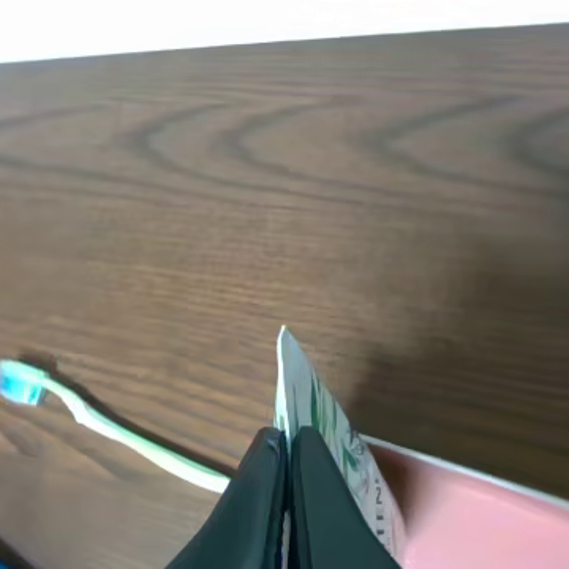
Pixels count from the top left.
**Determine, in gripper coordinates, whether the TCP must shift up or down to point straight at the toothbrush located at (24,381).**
down

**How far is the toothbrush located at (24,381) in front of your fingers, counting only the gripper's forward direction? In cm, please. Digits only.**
20.7

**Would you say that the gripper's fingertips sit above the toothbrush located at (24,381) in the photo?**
no

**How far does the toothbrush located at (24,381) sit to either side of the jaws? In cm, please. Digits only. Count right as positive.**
-17.4

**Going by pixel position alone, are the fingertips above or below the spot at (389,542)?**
above

